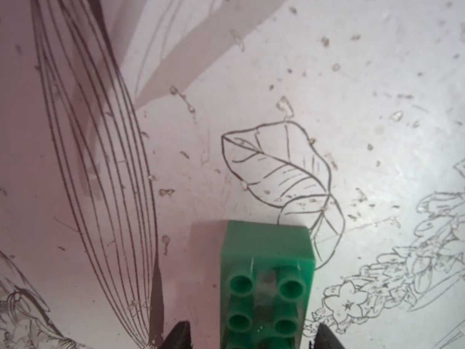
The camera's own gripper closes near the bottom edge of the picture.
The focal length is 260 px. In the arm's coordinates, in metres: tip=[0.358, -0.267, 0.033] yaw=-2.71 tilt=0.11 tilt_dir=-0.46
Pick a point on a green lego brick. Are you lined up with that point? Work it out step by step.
Green lego brick: at (267, 286)
Where the gripper would land: (256, 294)
Gap right in the image ≈ 0.005 m
Gap up in the image ≈ 0.023 m
Image right, in the arm's axes = (cos(yaw), sin(yaw)) = (cos(-2.71), sin(-2.71)) = (-0.908, -0.418)
Image up, in the arm's axes = (-sin(yaw), cos(yaw)) = (0.418, -0.908)
Move = gap right × image right + gap up × image up = 0.005 × (-0.908, -0.418) + 0.023 × (0.418, -0.908) = (0.005, -0.023) m
Goal = tip + move = (0.358, -0.267) + (0.005, -0.023) = (0.363, -0.290) m
Distance to move = √(0.005² + (-0.023)²) = 0.024 m
Lined up (within 0.02 m)? 0.024 ≥ 0.02, so no
